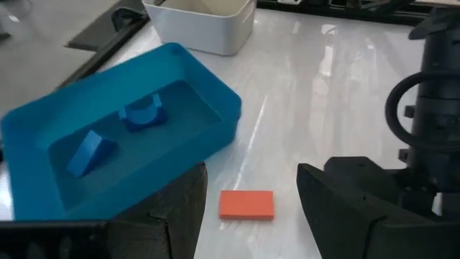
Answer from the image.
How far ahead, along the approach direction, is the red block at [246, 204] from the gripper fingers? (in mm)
122 millimetres
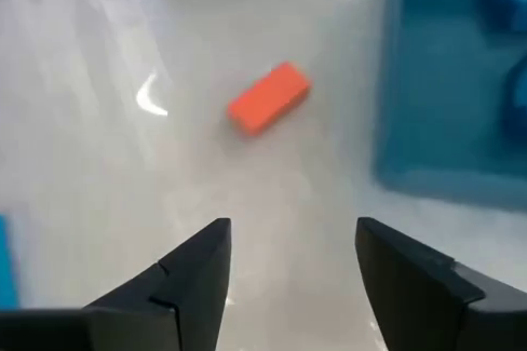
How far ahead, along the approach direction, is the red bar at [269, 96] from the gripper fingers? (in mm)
165 millimetres
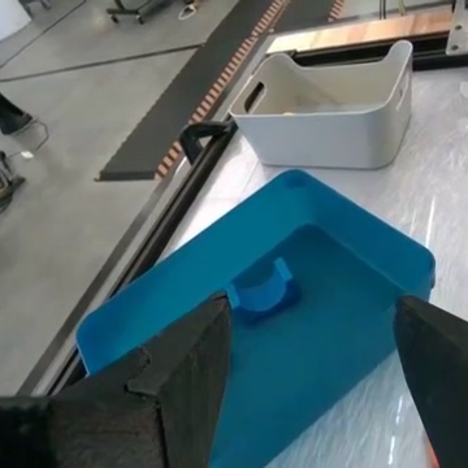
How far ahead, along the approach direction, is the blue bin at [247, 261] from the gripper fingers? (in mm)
307 millimetres
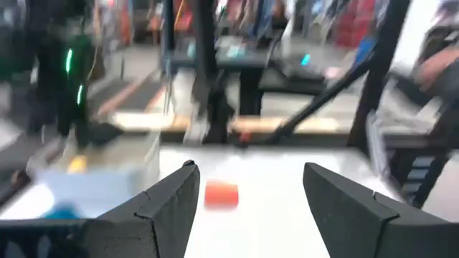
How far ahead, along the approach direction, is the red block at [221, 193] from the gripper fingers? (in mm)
248 millimetres
